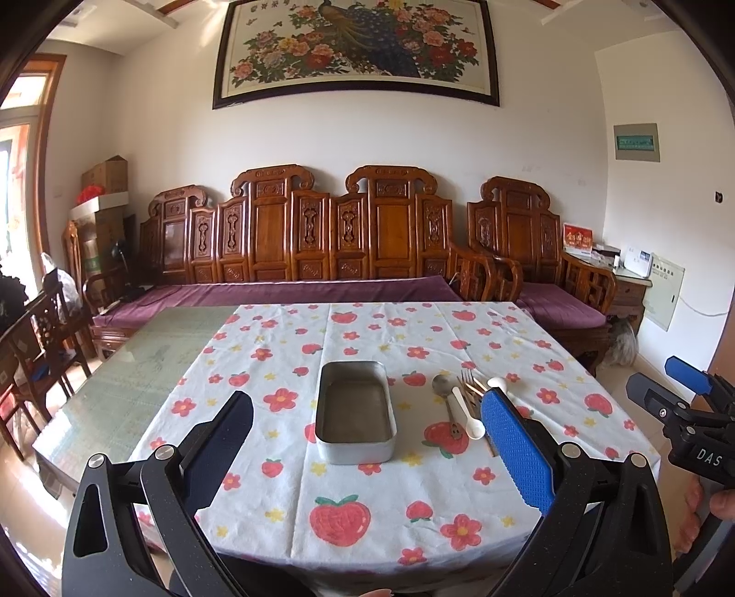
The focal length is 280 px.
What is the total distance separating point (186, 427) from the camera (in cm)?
42.4

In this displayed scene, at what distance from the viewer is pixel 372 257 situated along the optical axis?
5.178 ft

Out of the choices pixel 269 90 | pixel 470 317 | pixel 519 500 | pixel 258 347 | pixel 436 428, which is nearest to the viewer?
pixel 519 500

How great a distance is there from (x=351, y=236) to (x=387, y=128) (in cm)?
69.7

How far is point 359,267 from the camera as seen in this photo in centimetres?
159.0

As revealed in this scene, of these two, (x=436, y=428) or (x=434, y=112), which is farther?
(x=434, y=112)

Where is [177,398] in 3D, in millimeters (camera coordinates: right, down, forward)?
(-415, 188, 496)

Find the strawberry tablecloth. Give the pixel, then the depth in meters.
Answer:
(367, 505), 0.325 meters

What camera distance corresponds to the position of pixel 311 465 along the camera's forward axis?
387mm

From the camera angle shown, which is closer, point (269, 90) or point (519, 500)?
point (519, 500)

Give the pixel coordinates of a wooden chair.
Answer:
(41, 340)

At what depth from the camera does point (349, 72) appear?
1.227 metres

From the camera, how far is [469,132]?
139.8 cm

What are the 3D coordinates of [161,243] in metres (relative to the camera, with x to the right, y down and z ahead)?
(-1.415, -0.474, 1.523)

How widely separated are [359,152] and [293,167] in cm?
39.5

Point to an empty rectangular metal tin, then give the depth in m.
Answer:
(356, 411), 0.503 m

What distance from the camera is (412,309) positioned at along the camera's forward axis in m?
0.930

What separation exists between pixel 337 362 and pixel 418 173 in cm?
132.8

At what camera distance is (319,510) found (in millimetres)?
314

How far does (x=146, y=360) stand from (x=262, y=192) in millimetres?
1219
